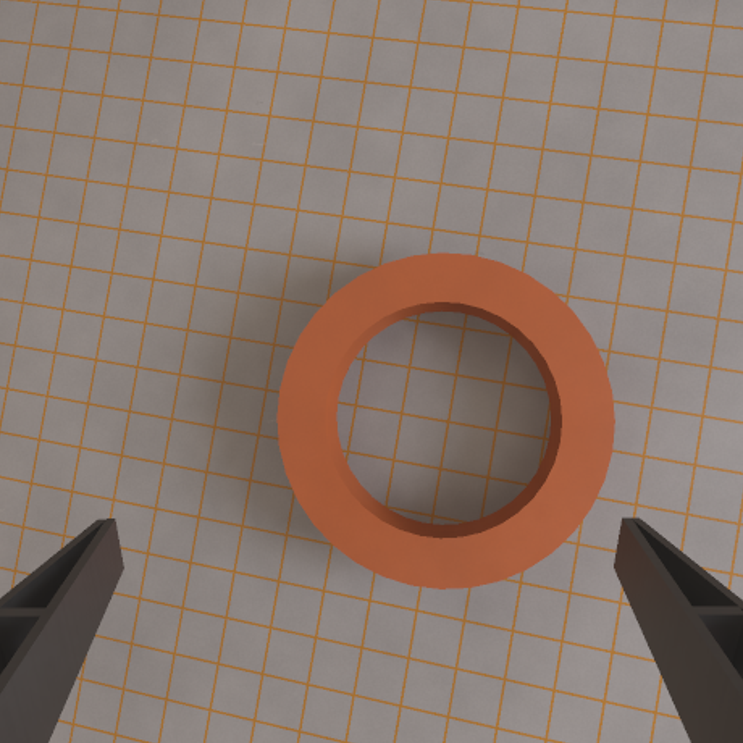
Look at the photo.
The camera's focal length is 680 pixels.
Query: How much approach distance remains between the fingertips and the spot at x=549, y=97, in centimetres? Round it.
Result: 16 centimetres
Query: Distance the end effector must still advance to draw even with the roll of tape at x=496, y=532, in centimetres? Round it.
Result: 8 centimetres
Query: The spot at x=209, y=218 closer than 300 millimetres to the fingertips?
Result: Yes
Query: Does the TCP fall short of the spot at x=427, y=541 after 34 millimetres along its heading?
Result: Yes
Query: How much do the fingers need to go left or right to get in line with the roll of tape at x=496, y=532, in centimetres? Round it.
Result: Right: 4 centimetres
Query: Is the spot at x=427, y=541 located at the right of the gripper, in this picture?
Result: Yes
